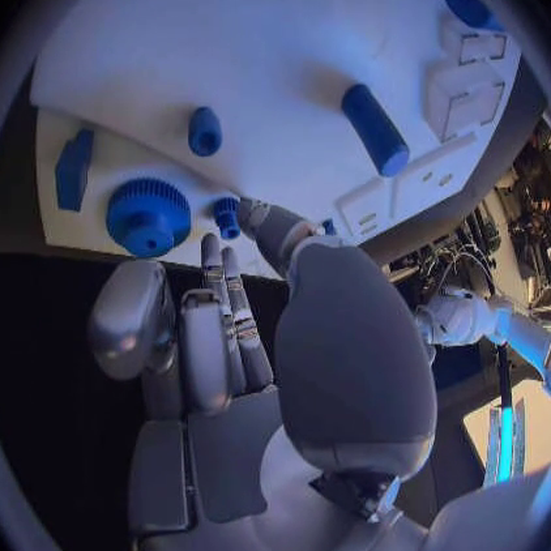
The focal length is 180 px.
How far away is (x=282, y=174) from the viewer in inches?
4.66

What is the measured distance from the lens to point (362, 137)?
2.58 inches

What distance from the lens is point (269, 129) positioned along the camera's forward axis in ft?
0.26

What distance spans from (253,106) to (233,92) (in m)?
0.01

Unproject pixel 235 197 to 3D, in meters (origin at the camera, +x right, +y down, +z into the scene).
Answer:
(-0.030, -0.047, 0.127)

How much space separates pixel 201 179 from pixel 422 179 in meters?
0.22

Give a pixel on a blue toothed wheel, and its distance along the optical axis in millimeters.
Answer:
[148, 216], 88 millimeters

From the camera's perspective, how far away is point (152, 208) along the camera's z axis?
88mm

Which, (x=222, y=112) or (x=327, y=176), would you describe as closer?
(x=222, y=112)

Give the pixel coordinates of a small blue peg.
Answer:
[227, 216]

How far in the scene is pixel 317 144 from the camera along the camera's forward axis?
0.10m

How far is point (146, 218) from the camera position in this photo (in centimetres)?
8.7

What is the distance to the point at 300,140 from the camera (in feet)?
0.30

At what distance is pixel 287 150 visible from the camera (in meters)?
0.10

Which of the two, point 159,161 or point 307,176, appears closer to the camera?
point 159,161

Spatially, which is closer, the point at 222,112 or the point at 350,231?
the point at 222,112

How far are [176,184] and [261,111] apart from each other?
0.213 ft

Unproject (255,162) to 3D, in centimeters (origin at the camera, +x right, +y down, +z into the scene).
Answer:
(-1.3, -5.7, 10.3)
